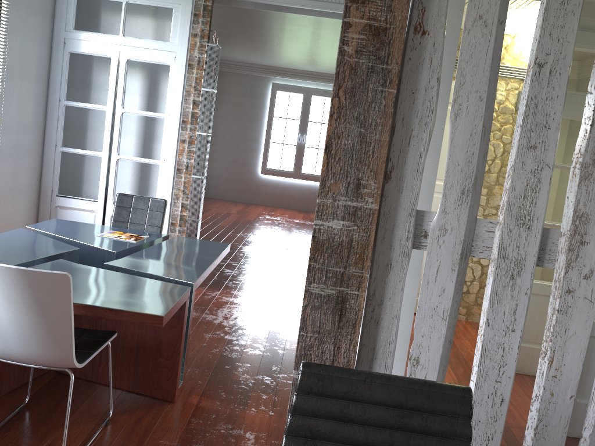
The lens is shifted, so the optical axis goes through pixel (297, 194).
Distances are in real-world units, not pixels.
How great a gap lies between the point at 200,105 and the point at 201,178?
0.66 m

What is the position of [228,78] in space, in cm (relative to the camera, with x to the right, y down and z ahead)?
(-151, -252, 1115)

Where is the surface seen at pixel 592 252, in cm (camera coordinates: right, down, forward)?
(86, 17, 149)

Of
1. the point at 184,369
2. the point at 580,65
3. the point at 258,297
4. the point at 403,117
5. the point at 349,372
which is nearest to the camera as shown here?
the point at 349,372

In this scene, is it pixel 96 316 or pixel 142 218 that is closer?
pixel 96 316

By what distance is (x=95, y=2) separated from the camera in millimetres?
4999

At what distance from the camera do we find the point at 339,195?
1473 mm

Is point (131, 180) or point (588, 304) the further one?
point (131, 180)

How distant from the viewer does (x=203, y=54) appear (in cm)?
463

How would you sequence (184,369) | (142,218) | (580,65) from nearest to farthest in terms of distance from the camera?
1. (184,369)
2. (142,218)
3. (580,65)

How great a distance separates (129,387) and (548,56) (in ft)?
8.83

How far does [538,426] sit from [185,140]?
3810mm

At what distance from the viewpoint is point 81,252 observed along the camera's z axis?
3520mm

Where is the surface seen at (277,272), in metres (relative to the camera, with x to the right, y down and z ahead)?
(-0.23, 0.90, 5.96)

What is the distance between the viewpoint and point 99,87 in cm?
508

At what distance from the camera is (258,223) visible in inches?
353

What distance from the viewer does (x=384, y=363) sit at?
61.3 inches

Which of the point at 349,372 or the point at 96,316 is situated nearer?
the point at 349,372

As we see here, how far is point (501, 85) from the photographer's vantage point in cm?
485

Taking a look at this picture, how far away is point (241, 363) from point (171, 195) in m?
1.90

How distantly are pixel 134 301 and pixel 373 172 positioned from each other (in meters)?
1.59

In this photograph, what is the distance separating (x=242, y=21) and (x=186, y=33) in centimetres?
244

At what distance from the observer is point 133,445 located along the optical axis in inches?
97.1
